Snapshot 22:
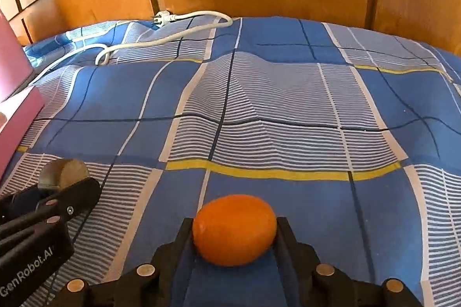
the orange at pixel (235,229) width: 4cm
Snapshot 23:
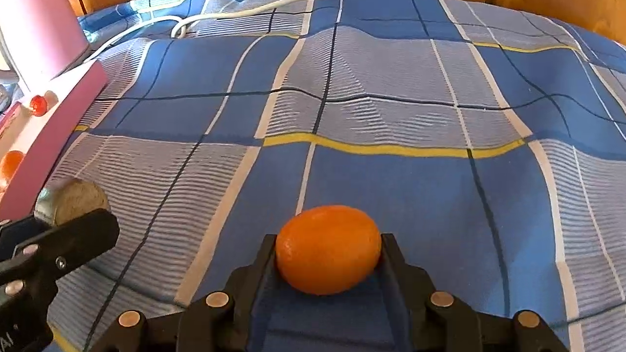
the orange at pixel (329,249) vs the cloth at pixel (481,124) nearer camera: the orange
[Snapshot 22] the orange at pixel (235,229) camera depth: 10cm
